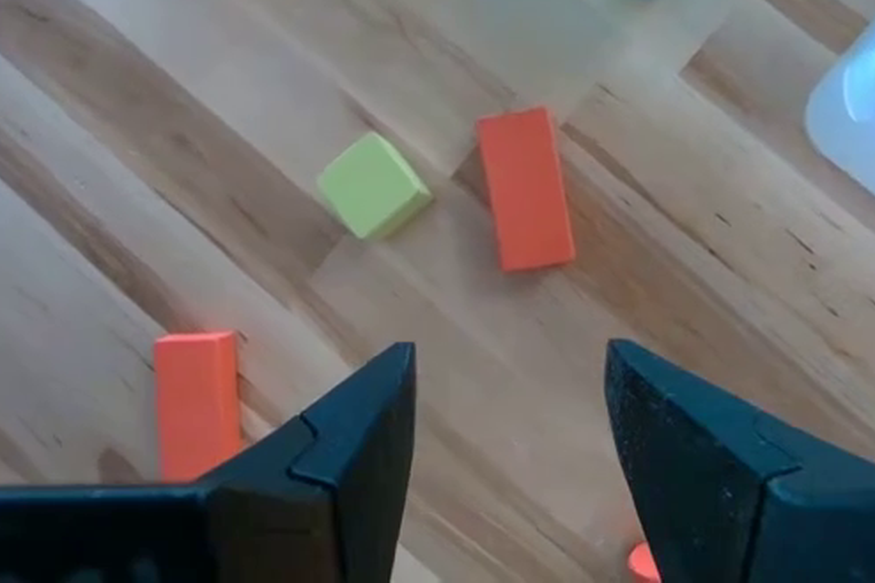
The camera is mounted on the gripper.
1. If the orange block at pixel (516,133) were pushed sideways until it fit snugly against the light green block at pixel (371,185), which way would it travel in the photo, right or left?
left
2. Suppose this picture is shown in an ordinary, unmirrored preview. Does the light green block at pixel (371,185) appear on the right or left side of the orange block at pixel (516,133)?
left
